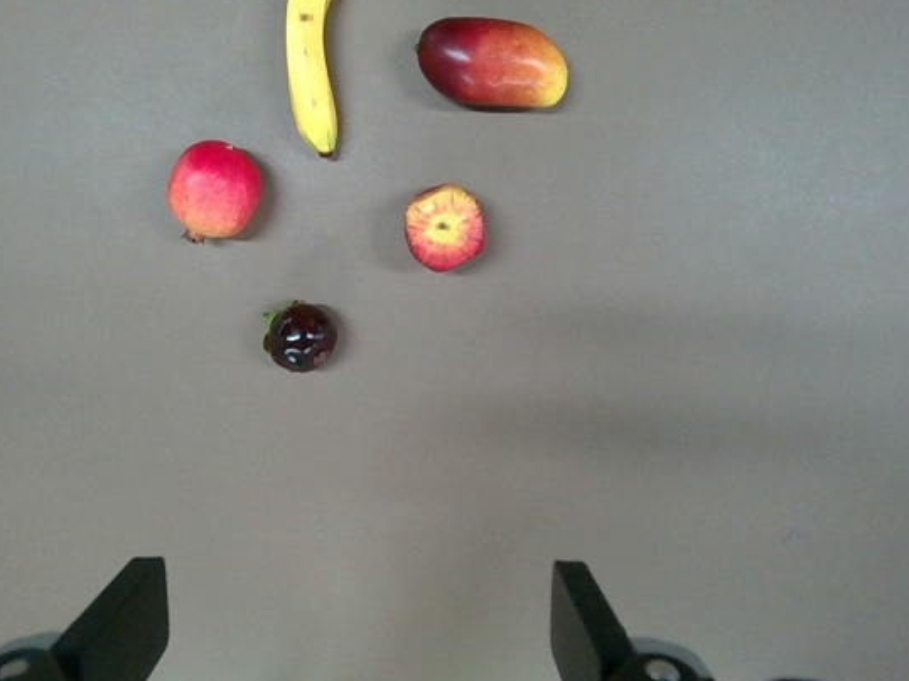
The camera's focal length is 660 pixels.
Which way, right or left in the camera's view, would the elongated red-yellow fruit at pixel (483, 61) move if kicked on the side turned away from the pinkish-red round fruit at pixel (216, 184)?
Left
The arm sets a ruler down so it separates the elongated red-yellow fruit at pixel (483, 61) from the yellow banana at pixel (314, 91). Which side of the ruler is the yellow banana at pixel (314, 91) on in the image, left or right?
Left
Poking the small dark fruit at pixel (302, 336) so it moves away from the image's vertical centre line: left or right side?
Right
